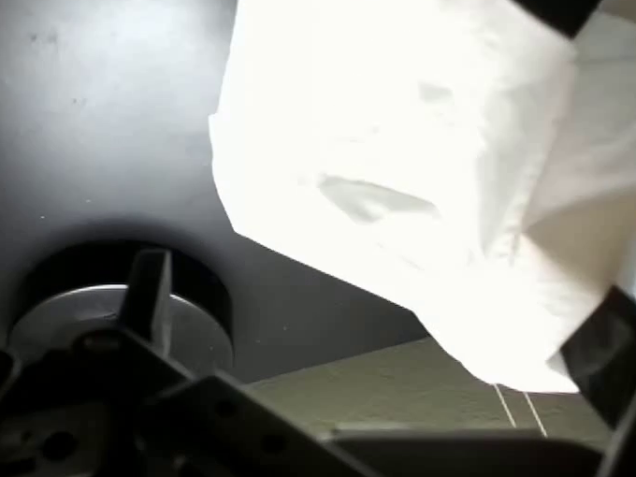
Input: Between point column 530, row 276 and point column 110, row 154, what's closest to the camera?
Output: point column 530, row 276
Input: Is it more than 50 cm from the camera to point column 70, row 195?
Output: no
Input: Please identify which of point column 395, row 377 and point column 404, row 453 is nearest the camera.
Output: point column 404, row 453
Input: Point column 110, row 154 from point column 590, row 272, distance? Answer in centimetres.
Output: 21.5 cm
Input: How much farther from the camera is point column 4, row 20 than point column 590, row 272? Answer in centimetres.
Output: 9.8 cm
